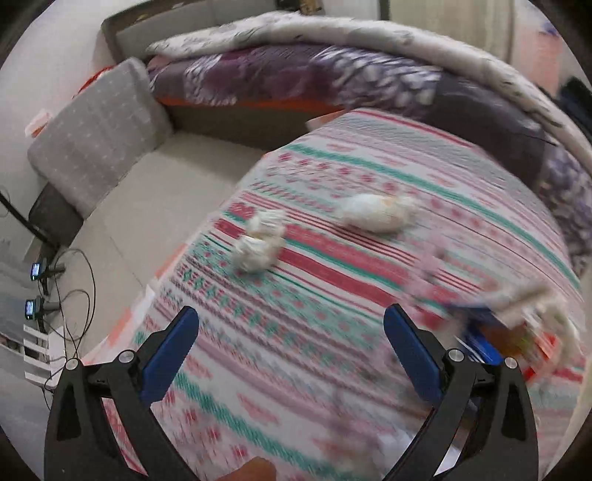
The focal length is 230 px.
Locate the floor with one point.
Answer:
(66, 281)

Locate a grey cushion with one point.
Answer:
(96,129)

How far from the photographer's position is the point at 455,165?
241 millimetres

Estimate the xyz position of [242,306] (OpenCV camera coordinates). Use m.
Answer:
(-0.045, 0.056, 0.202)

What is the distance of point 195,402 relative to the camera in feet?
0.527

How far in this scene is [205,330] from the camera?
0.194 m

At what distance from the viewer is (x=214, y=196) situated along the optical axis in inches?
25.85

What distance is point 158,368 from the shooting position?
2.58 inches

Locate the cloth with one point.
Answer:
[296, 351]

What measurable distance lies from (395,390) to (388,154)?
0.268m

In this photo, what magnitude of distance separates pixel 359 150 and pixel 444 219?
0.141 meters

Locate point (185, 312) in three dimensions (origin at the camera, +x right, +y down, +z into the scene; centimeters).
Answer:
(-5.0, 3.2, 9.7)

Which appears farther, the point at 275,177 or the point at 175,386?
the point at 275,177

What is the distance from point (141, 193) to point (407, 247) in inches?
36.63

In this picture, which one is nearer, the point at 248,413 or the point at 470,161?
the point at 248,413

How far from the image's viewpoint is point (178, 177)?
745 millimetres

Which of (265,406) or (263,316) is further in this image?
(263,316)

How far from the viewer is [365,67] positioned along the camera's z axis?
0.329 meters

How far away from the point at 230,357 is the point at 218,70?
2.410 feet

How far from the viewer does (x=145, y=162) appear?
0.877 metres
